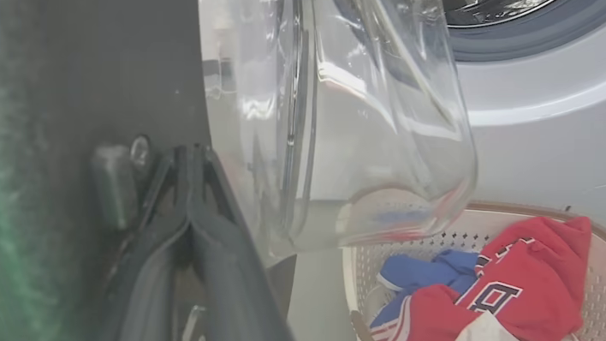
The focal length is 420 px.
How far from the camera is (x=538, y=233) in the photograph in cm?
56.9

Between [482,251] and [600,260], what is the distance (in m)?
0.121

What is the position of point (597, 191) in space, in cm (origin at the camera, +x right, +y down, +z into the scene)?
(38.5, 2.5, 64.4)

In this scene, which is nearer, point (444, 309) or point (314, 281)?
point (444, 309)

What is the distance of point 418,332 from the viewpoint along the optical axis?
50.8 centimetres

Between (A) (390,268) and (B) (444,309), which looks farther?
(A) (390,268)

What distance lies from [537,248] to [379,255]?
17.5 cm

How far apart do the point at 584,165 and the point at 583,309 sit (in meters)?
0.177

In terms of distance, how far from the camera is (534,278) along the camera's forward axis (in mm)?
521

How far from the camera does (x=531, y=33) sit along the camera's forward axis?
1.729ft

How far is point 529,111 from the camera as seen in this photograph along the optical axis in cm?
58.1

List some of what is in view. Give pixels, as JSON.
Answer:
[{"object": "door", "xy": [377, 85]}, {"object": "glass bowl", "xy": [331, 47]}]

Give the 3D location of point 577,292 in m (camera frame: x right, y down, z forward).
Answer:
(0.305, 0.136, 0.554)

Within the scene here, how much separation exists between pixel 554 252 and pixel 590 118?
166 millimetres

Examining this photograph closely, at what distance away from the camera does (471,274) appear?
58.6 centimetres

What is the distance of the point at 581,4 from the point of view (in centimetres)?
51.0

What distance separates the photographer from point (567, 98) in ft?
1.878
